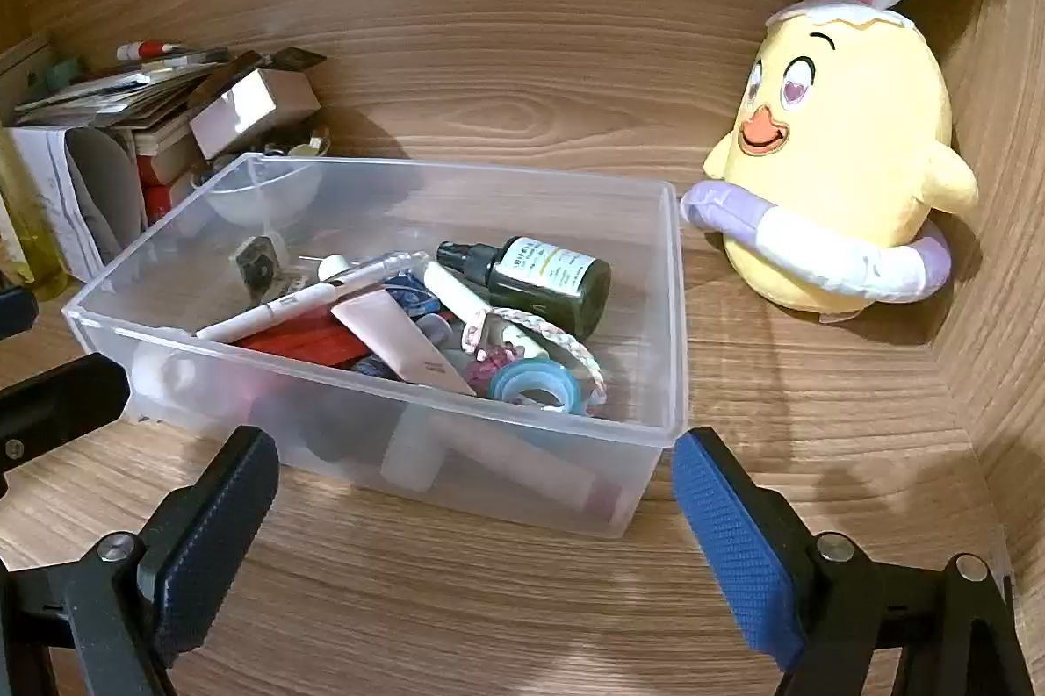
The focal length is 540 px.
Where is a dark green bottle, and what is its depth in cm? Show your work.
Pixel: (552, 276)
Edge pixels: (509, 308), (536, 240)
Span in the image = √((536 − 509)² + (308 − 240)²) = 73 px
Actual span ≈ 3.6 cm
Distance = focal length × actual span / span in the image = 540 × 3.6 / 73 = 26.6 cm
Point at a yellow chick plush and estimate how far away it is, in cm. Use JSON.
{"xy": [842, 157], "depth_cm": 20.4}
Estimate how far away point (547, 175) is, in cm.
27.4
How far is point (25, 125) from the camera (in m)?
0.297
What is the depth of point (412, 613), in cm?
17.1
